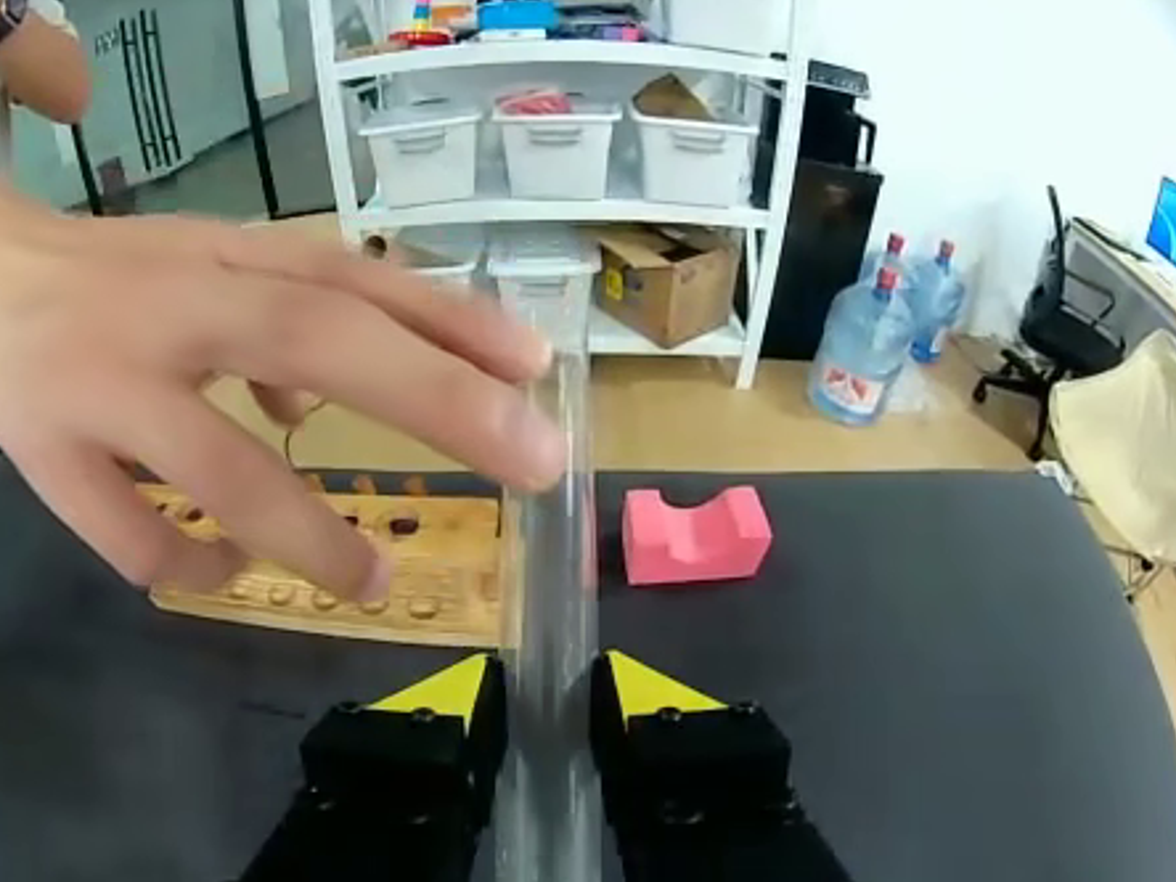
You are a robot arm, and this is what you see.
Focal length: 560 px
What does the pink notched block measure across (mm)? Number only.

46

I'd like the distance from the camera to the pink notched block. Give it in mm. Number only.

319

